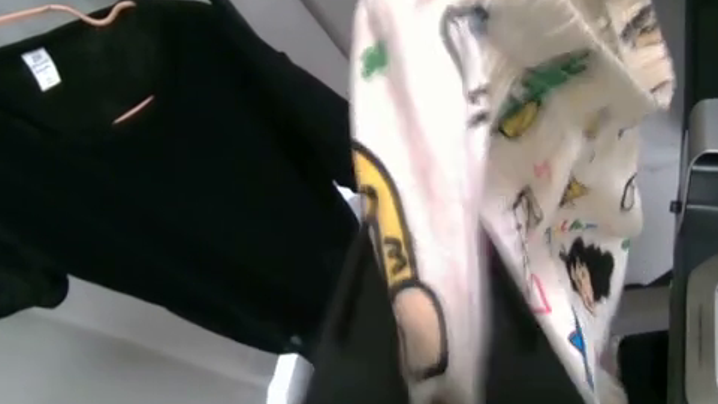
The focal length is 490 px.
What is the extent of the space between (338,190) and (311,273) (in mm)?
151

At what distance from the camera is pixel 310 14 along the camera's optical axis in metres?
1.257

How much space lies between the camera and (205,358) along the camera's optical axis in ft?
3.179

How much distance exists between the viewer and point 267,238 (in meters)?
0.618

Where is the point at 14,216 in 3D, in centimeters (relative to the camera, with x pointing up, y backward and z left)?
(-1.5, -50.7, 35.6)

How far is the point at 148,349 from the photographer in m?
0.874

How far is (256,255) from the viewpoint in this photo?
640mm

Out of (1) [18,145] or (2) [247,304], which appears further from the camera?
(2) [247,304]

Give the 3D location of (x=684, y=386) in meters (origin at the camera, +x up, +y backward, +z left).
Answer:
(-0.122, -0.306, -0.214)

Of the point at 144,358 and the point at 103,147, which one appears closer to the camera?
the point at 103,147

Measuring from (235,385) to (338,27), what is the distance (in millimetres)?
947

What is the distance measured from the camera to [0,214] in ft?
1.650

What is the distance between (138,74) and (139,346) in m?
0.588

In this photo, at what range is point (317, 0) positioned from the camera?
50.41 inches

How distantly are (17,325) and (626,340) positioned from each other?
3.033 feet

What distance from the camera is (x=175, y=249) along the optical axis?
0.599 meters

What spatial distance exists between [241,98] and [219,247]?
0.213m

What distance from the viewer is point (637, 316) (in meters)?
0.754

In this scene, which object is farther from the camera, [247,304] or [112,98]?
[247,304]

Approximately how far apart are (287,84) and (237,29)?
6.8cm

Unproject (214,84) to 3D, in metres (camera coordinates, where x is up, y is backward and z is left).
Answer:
(0.111, -0.465, 0.136)
